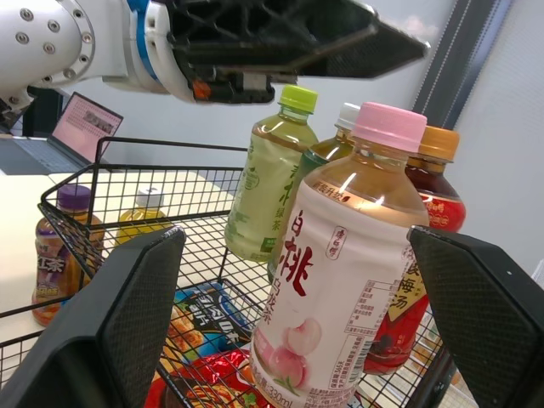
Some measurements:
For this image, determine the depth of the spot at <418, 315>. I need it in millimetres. Approximately 196 mm.
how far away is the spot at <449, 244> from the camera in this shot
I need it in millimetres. Approximately 83 mm.
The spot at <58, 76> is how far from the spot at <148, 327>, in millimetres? Approximately 182 mm.
